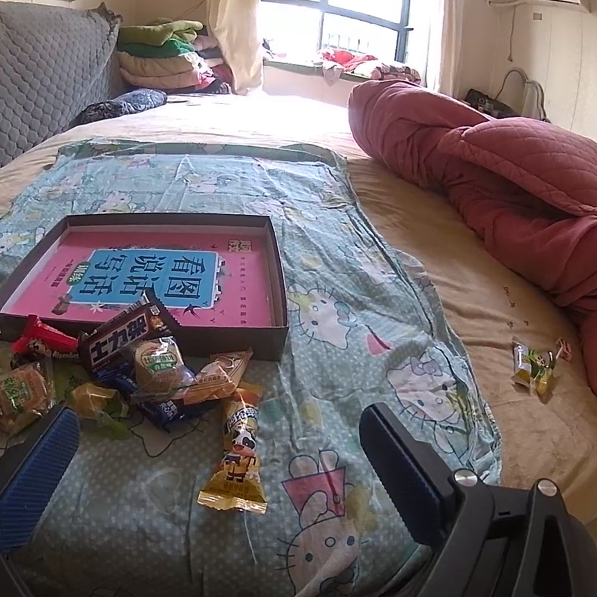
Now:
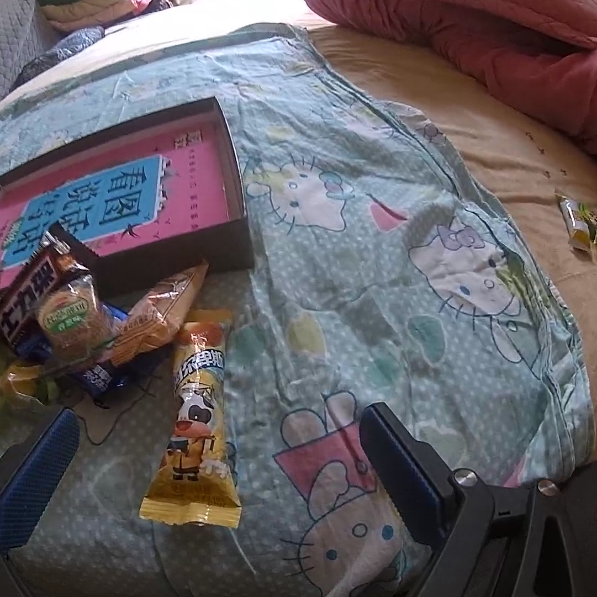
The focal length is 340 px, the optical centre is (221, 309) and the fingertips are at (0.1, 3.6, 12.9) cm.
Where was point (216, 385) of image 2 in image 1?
[256, 429]
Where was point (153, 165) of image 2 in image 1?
[210, 260]
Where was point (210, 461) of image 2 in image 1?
[252, 472]
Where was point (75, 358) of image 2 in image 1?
[159, 391]
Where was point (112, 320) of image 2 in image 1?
[186, 373]
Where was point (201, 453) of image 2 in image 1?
[247, 465]
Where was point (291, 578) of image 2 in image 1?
[278, 572]
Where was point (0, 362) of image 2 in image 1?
[62, 376]
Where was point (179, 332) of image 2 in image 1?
[234, 392]
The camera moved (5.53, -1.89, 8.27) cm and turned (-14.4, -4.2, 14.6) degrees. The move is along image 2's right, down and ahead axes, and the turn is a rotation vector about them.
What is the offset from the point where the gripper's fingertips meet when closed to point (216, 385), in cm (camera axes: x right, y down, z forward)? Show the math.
In image 1: (256, 429)
Lens distortion: small
Corrected for the turn = (256, 429) rotated by (14.4, 4.2, -14.6) degrees = (296, 326)
Shift in x = 296 - 216 = 80 px
Pixels from centre = 296 - 221 = 75 px
Depth = (focal length * move right - pixels from centre * move ahead) / shift = (340 * 5.53 - 75 * 8.27) / 80 = (1880.2 - 620.25) / 80 = 1259.95 / 80 = 15.7 cm
Right of the camera = (x - centre x) * depth / focal length = (216 - 221) * 15.7 / 340 = -0.2 cm
Down from the camera = (y - centre y) * depth / focal length = (385 - 309) * 15.7 / 340 = 3.5 cm
Offset = (right, down, depth) - fingertips = (-0.2, 3.5, 15.7) - (0.1, 3.6, 12.9) = (-0.3, -0.1, 2.8) cm
If I closed now, would that point be between the fingertips? no
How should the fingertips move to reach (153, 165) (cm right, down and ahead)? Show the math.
In image 1: (210, 260)
Lens distortion: too large to triangulate
Depth: about 30.9 cm
Right of the camera: about -6.7 cm
Down from the camera: about -14.2 cm
Offset = (right, down, depth) - fingertips = (-6.7, -14.2, 30.9) - (0.1, 3.6, 12.9) = (-6.8, -17.8, 18.0) cm
If I closed now, would that point be between the fingertips? no
